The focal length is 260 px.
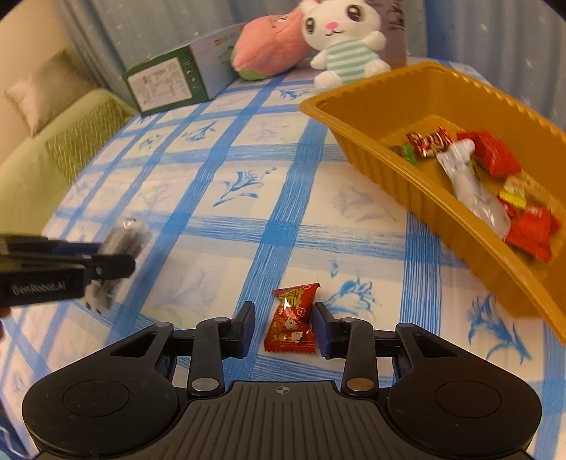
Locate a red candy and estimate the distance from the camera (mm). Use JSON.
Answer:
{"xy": [292, 318], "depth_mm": 162}

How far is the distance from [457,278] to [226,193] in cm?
22.7

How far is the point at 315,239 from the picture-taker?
0.692ft

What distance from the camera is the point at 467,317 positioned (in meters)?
0.14

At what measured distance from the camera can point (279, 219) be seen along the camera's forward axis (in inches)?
9.10

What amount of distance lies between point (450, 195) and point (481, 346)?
0.336 feet

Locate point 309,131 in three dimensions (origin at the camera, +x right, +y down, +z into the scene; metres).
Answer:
(0.033, -0.138, 0.300)

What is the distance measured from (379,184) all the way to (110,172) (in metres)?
0.42

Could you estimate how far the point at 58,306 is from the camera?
0.23m

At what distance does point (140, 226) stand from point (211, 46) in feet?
1.40

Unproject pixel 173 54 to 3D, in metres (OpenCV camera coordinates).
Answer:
(-0.199, -0.352, 0.367)

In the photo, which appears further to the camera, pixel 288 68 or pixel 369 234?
pixel 288 68

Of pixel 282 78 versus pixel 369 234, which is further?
pixel 282 78

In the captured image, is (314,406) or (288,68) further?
(288,68)

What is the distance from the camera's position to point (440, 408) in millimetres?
43

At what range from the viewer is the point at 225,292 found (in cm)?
20.0

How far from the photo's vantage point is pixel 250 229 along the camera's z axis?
232 millimetres

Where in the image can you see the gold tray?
(388, 170)

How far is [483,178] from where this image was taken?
199 mm
